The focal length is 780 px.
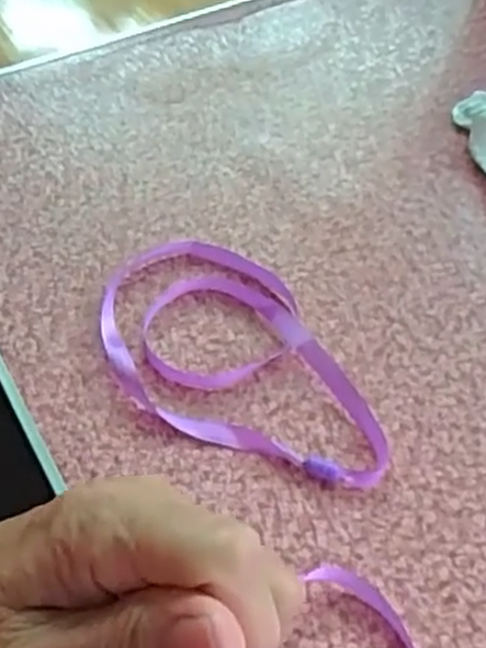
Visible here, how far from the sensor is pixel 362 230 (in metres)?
0.443

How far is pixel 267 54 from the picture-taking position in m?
0.525

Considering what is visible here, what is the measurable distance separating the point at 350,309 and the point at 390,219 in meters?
0.071

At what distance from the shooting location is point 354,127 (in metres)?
0.491

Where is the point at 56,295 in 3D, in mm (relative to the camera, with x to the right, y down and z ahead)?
(-95, -15, 394)

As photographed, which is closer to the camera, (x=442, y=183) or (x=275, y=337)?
(x=275, y=337)

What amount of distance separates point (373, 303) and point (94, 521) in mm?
240

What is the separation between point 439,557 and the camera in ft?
1.135

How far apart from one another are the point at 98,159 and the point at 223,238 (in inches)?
3.71

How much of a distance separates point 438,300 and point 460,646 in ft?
0.550

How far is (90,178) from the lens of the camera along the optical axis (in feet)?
1.456

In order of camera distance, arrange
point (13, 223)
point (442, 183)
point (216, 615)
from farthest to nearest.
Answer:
1. point (442, 183)
2. point (13, 223)
3. point (216, 615)

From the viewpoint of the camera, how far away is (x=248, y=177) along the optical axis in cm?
45.5

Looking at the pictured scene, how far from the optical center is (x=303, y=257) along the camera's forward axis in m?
0.427

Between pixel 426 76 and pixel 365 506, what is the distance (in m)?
0.308

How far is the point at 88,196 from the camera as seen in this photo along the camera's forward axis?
43.6 centimetres

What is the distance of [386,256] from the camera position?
0.434 metres

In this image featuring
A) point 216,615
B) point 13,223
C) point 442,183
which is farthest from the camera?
point 442,183

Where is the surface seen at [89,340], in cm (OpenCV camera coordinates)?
(-7.5, 0.8, 38.1)

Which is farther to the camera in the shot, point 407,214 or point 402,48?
point 402,48

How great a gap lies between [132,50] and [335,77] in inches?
5.47

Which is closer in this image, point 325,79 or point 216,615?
point 216,615

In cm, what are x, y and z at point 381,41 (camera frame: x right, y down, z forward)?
(9.8, -20.1, 54.2)
